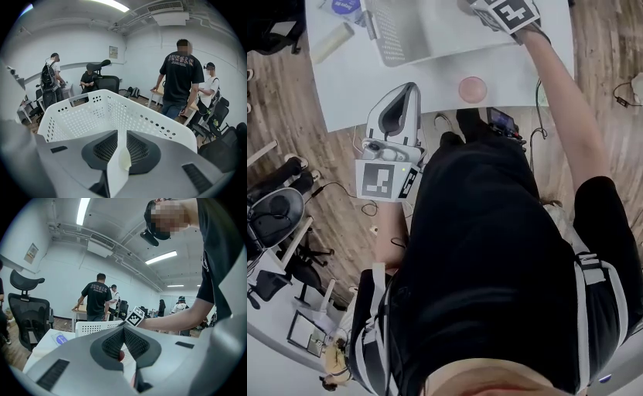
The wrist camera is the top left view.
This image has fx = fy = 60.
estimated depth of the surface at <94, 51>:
175.8 cm
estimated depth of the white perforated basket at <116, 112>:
25.5 cm
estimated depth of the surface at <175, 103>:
58.5 cm
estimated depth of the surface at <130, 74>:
272.9 cm
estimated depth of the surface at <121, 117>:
23.5 cm
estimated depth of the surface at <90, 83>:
165.8 cm
